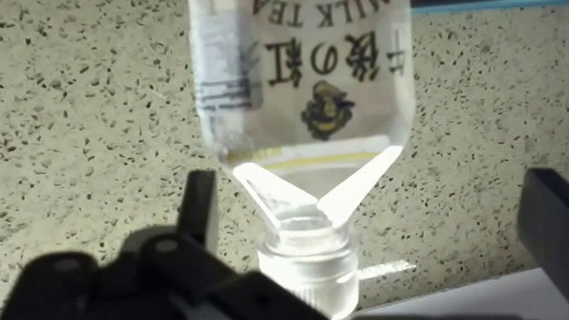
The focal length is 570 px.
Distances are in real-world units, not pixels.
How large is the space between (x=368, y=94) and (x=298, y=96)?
0.017 metres

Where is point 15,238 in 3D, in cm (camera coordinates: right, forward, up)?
(-13.1, 27.7, -3.8)

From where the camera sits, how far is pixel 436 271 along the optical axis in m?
0.376

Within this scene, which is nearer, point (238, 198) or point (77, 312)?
point (77, 312)

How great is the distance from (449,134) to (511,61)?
0.064m

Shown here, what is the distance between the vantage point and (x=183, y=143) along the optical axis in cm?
29.8

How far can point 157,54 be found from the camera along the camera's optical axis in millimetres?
285

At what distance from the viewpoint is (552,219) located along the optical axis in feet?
0.480

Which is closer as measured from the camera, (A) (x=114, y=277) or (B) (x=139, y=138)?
(A) (x=114, y=277)

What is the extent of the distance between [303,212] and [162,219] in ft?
0.532

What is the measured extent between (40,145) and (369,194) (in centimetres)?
18.8

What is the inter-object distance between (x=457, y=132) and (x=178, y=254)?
11.17 inches

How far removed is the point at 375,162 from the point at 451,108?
0.745 feet

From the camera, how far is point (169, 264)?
10.9 centimetres

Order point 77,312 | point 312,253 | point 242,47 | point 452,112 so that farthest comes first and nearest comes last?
point 452,112
point 312,253
point 242,47
point 77,312

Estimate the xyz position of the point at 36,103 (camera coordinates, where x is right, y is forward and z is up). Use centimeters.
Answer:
(-11.9, 26.9, 2.7)

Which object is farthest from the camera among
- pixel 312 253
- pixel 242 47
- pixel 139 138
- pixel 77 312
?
pixel 139 138

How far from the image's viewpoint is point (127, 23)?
10.89 inches

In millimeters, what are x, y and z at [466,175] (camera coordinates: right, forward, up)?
(116, 370, -10)

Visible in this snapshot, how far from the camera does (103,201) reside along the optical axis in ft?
0.949

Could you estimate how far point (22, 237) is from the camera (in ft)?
0.913

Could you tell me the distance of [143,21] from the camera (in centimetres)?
27.9

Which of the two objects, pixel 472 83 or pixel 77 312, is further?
pixel 472 83
